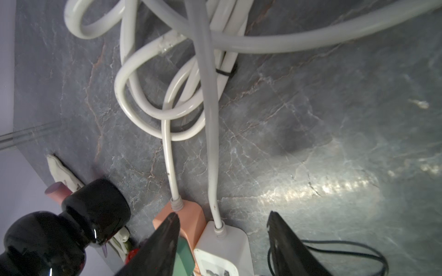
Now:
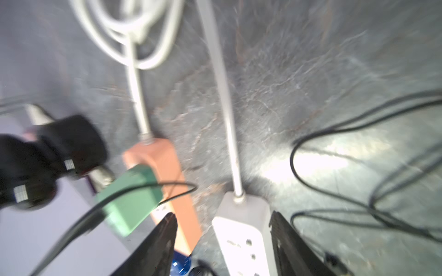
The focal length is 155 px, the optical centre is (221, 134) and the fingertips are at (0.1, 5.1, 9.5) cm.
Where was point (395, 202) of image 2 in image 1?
out of view
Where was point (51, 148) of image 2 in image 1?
[75, 218]
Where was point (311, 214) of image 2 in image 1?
out of view
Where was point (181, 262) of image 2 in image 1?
out of view
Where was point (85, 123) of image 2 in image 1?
[111, 188]
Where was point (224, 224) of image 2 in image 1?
out of view
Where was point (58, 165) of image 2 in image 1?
[82, 235]
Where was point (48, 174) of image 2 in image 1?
[78, 250]
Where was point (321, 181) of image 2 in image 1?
out of view
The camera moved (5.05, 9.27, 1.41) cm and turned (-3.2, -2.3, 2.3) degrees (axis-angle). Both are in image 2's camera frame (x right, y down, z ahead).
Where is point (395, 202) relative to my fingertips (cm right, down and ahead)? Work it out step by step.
Match in image 1: out of view, so can't triangulate
Depth ~ 10.3 cm
Right of the camera ~ 11.5 cm
Down from the camera ~ 4.3 cm
Offset = (right, down, depth) - fingertips = (11.5, 4.3, 10.3) - (0.1, 5.1, 9.5) = (11.4, -0.8, 0.8) cm
Would the fingertips close on that exact spot? no
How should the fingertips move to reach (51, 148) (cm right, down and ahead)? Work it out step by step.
Match in image 1: (75, 218)
Lens distortion: small
Corrected for the turn = (75, 218) rotated by (3.2, 2.3, -2.3) degrees = (93, 210)
Shift in y = 210 - 148 = 62 px
Pixels from centre = 210 - 134 = 76 px
Depth = (focal length * move down - pixels from centre * move ahead) / shift = (155 * 9.27 - 76 * 1.41) / 62 = (1436.85 - 107.16) / 62 = 1329.69 / 62 = 21.4 cm
Right of the camera ~ -23.7 cm
Down from the camera ~ 1.8 cm
Offset = (right, down, depth) - fingertips = (-23.7, 1.8, 21.4) - (0.1, 5.1, 9.5) = (-23.8, -3.3, 11.9) cm
Would the fingertips close on that exact spot? no
